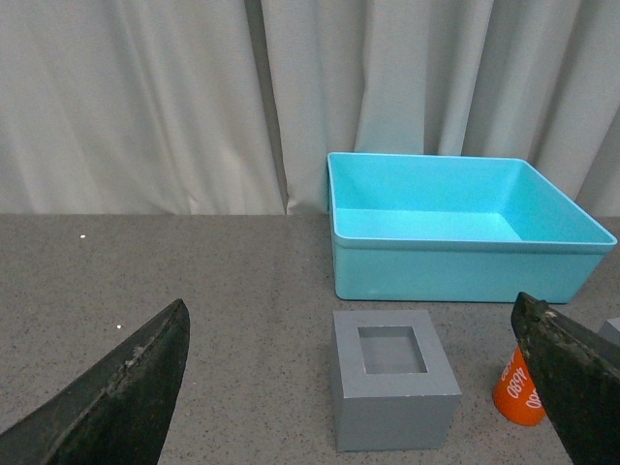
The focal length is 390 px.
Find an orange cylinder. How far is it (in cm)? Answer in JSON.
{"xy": [515, 396], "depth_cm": 34.2}
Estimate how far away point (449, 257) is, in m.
0.433
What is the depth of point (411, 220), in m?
0.644
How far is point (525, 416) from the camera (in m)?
0.345
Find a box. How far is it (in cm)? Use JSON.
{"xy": [429, 227], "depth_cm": 62.9}
